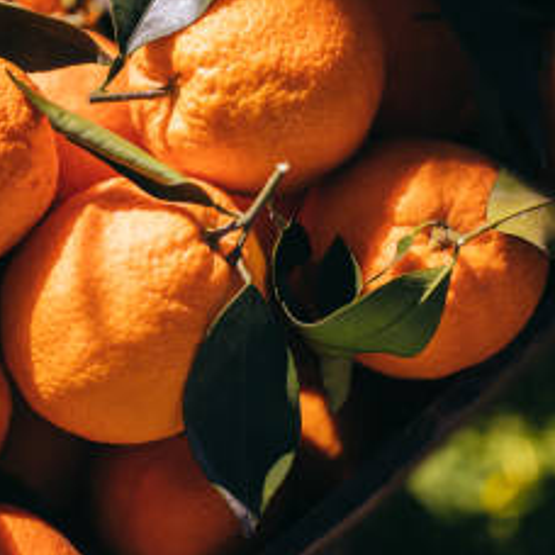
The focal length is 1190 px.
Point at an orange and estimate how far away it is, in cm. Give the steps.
Pixel: (115, 310)
Opposite edges: (62, 427), (164, 203)
Apparent span = √((164 − 62)² + (427 − 203)²) = 246 px
Physical span ≈ 7.3 cm
Depth = focal length × physical span / apparent span = 1190 × 7.3 / 246 = 35.3 cm
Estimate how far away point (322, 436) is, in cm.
41.3
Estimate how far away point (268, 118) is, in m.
0.363
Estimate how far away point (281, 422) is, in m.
0.352
